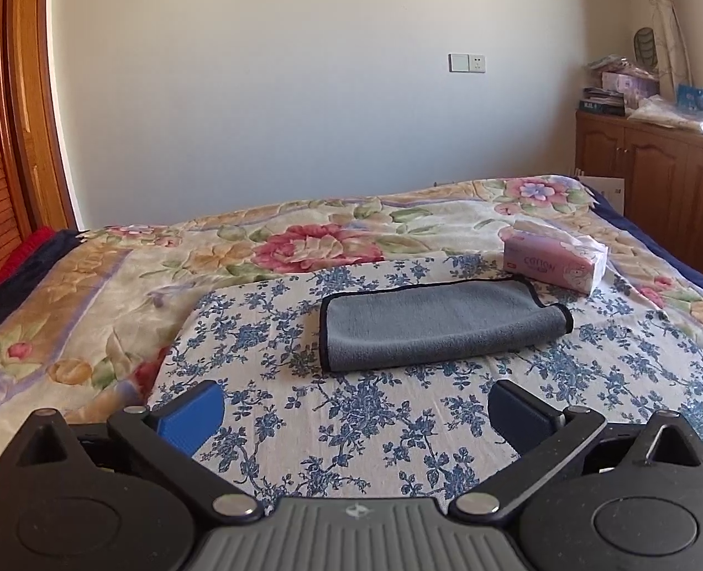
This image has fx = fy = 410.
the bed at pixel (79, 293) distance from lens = 25.5 in
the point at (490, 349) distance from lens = 17.2 in
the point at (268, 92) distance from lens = 62.4 in
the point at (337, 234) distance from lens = 35.1 in
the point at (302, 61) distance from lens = 60.6 in
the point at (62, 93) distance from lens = 56.6 in
